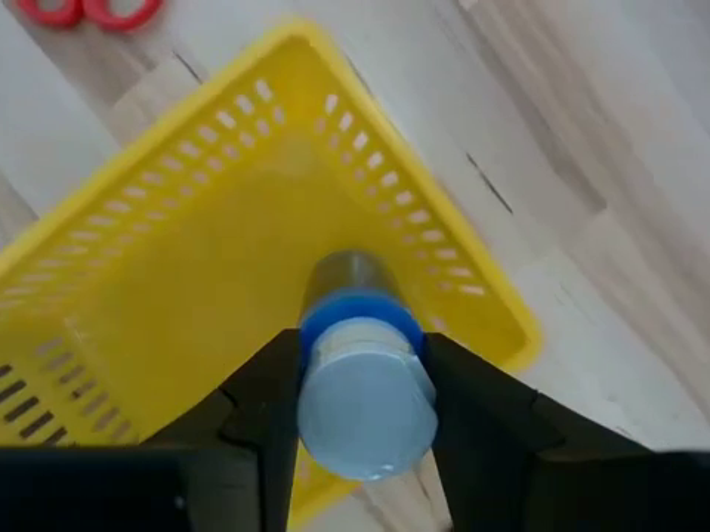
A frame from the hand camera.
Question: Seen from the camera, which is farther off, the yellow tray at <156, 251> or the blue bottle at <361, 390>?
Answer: I'd go with the yellow tray.

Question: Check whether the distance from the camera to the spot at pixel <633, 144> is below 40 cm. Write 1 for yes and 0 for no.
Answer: 1

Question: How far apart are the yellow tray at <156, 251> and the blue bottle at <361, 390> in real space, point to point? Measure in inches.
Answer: I get 4.9 in.

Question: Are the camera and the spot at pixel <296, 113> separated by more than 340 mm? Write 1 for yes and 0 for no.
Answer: 0

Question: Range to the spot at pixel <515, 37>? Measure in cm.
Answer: Somewhere near 18.2 cm.

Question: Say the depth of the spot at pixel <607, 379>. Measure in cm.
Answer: 20.1 cm.

